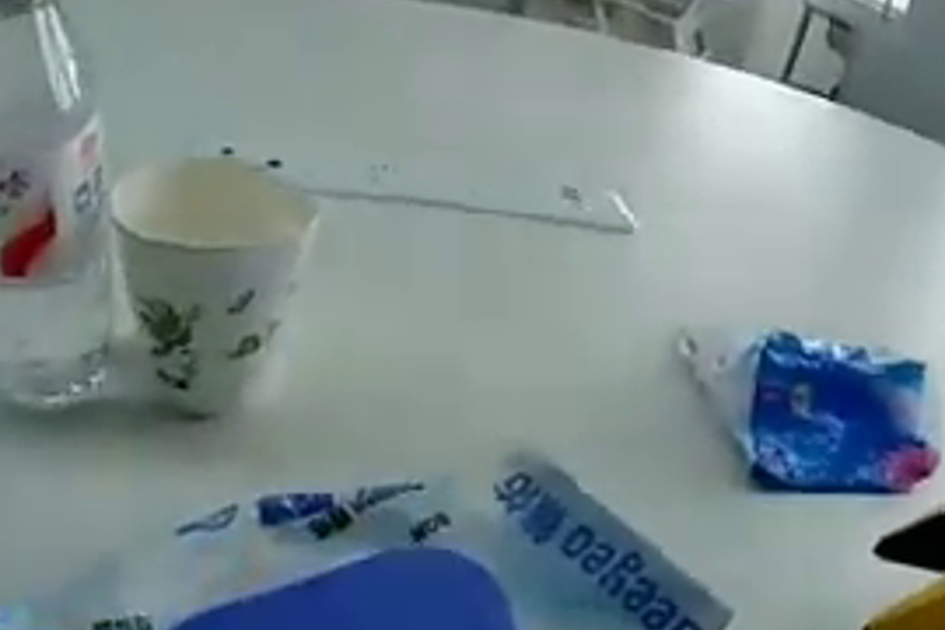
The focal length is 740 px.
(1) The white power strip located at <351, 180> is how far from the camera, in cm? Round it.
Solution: Approx. 45 centimeters.
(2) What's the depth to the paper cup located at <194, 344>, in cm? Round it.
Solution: Approx. 25 centimeters.
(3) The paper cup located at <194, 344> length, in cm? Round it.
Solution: Approx. 9 centimeters.
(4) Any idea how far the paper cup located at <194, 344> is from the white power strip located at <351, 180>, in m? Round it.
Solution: Approx. 0.23 meters.
